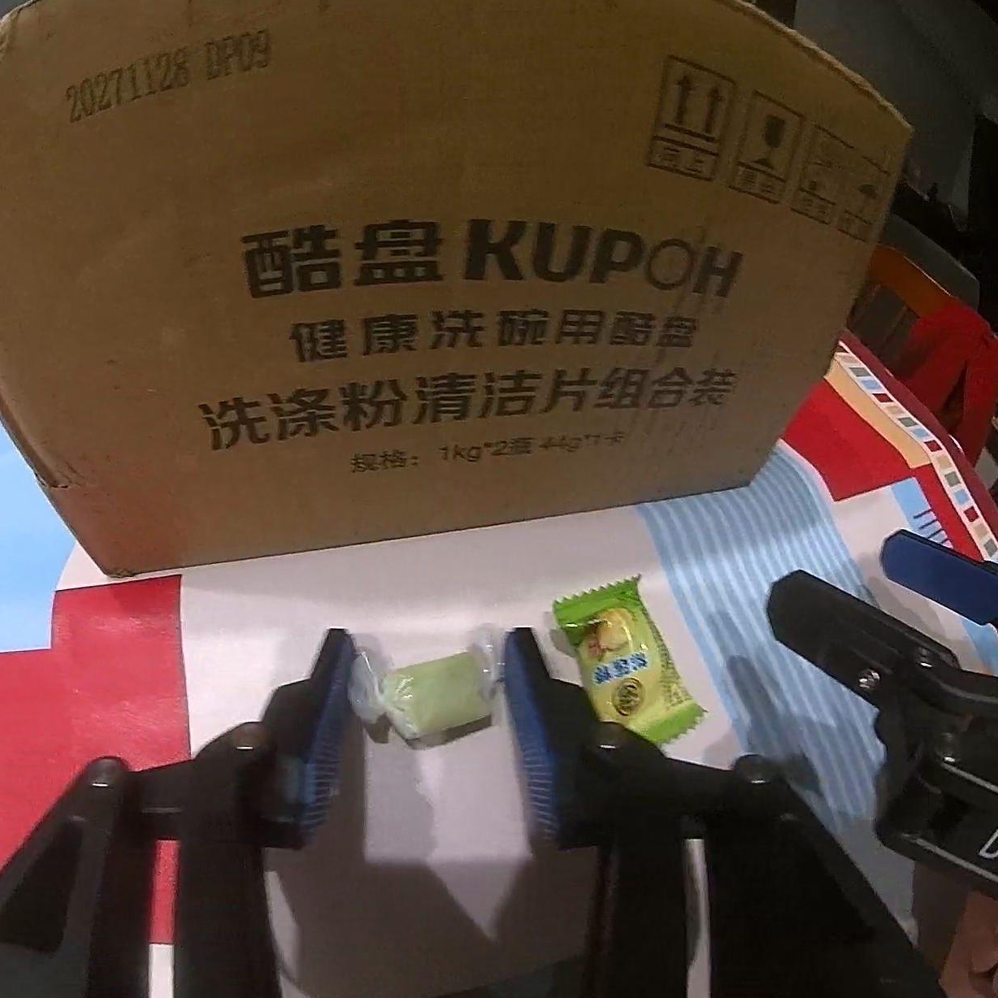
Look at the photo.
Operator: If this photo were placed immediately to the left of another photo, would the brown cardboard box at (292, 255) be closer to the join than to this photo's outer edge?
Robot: no
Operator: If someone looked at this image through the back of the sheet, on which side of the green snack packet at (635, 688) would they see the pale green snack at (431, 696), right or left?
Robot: right
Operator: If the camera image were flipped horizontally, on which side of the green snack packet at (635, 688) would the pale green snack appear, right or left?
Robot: right
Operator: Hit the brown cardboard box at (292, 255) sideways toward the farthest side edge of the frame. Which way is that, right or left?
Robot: right
